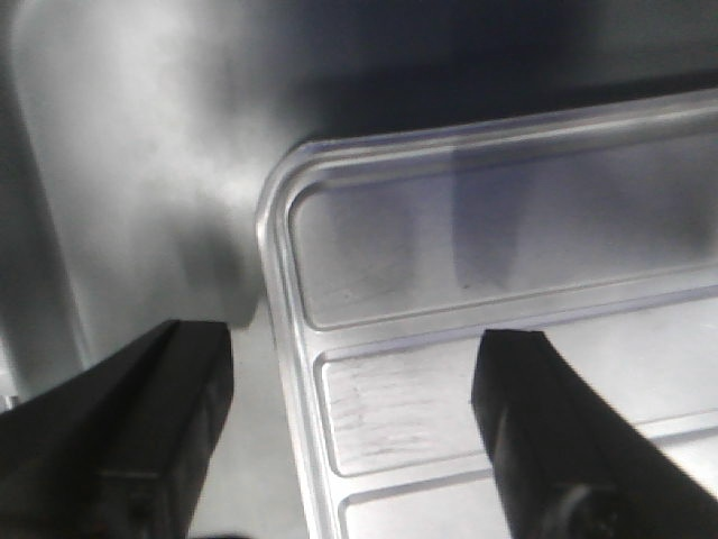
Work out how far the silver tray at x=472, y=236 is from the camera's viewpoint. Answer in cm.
Around 13.4 cm.
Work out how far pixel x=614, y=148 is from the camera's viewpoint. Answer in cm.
Around 13.2 cm.
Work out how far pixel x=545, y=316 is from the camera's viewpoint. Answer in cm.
Around 14.1 cm.
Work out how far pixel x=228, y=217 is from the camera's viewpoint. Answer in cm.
Around 13.5 cm.
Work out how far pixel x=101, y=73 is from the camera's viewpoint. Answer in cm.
Around 12.3 cm.
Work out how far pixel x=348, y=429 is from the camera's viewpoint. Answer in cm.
Around 14.3 cm.
